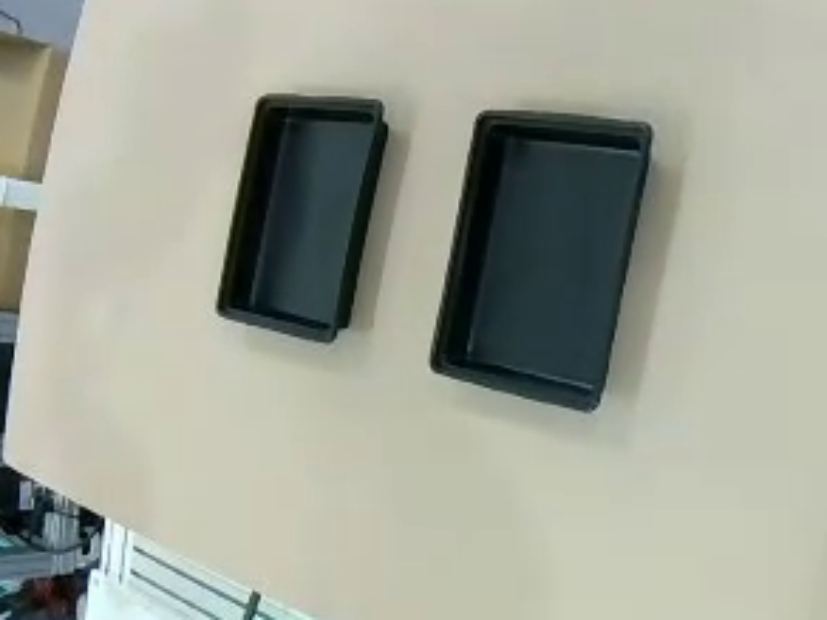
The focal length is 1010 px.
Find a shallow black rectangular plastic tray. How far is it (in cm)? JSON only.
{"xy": [553, 182], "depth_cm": 69.5}
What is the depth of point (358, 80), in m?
0.786
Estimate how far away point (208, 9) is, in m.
0.883
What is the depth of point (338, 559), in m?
0.787
